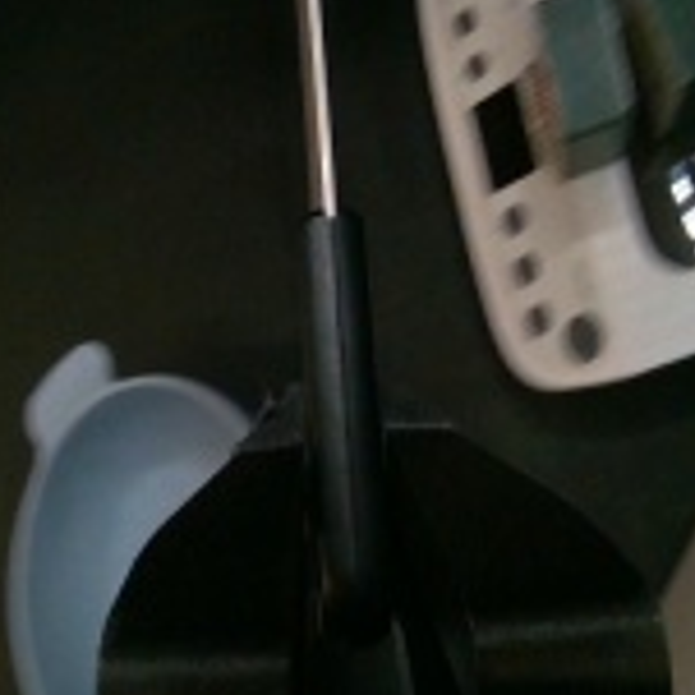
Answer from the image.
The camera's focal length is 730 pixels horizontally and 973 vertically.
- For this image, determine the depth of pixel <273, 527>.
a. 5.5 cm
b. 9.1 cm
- b
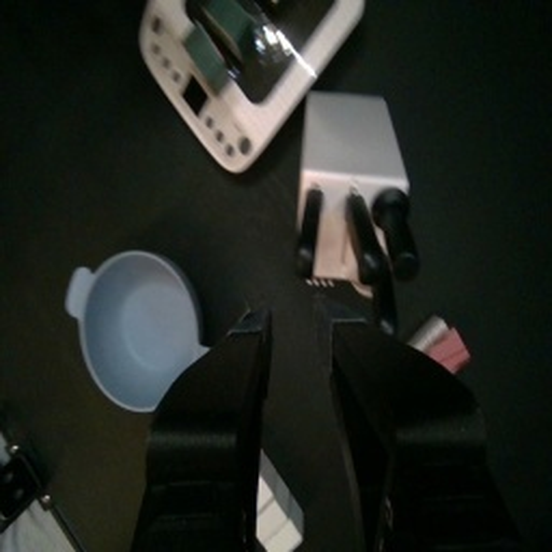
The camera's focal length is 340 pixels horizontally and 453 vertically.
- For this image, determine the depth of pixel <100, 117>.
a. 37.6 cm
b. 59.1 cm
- a
